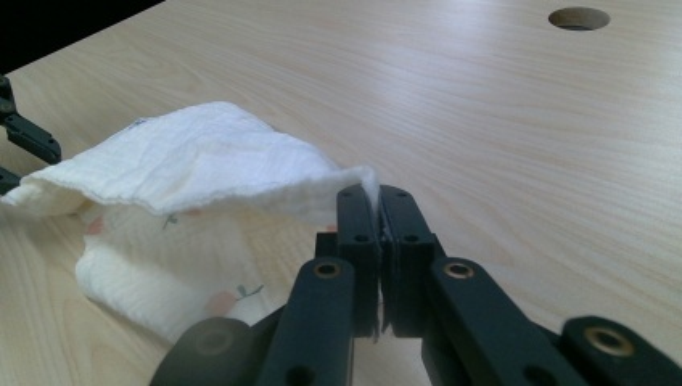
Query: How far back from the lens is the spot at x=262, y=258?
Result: approx. 19.8 cm
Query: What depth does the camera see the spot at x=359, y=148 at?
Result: approx. 25.2 cm
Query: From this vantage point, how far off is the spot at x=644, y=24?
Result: approx. 29.7 cm
